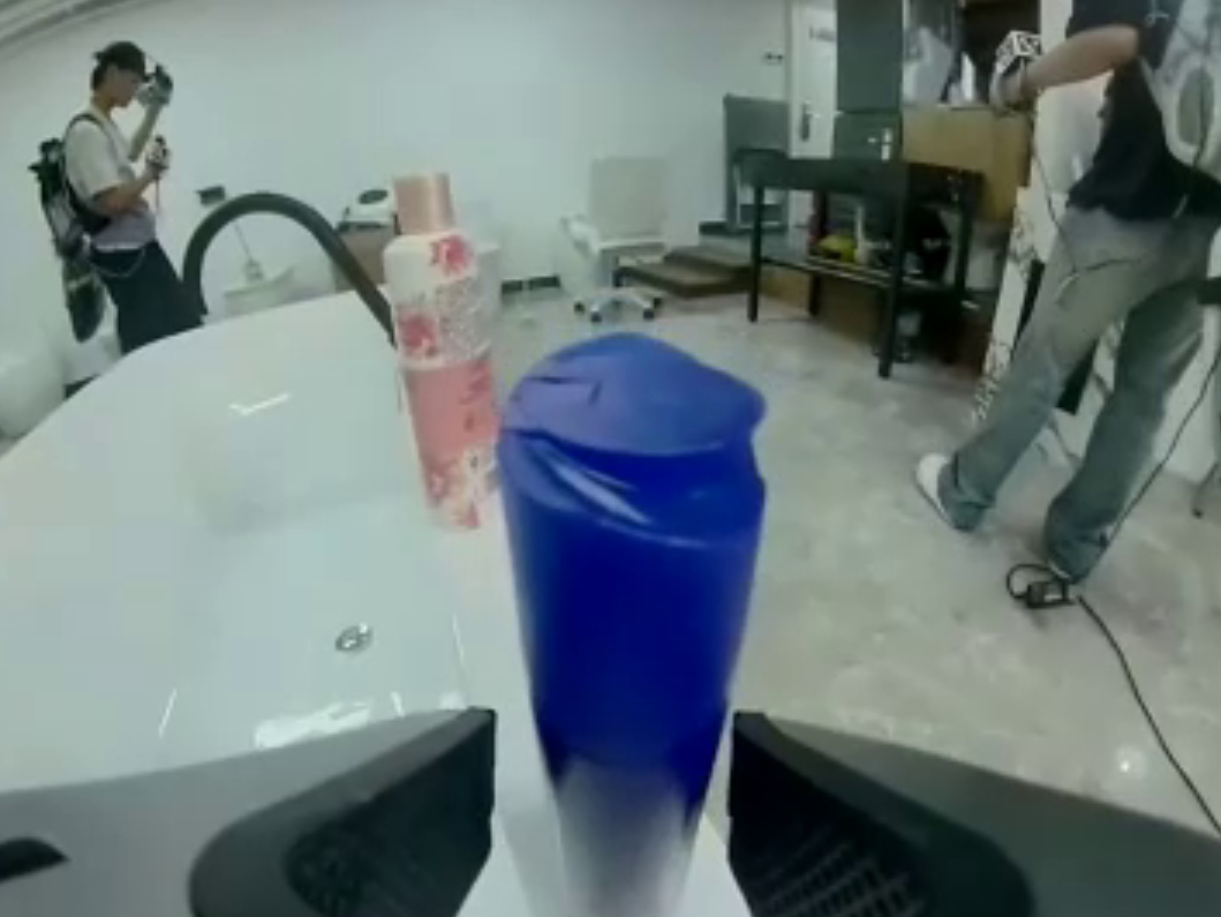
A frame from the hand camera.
**Is the pink bottle seen at [441, 385] more than 10 centimetres in width? True or false?**
False

**What distance is the pink bottle seen at [441, 385] from the camera at? Spell it out.**
Twenty-nine centimetres

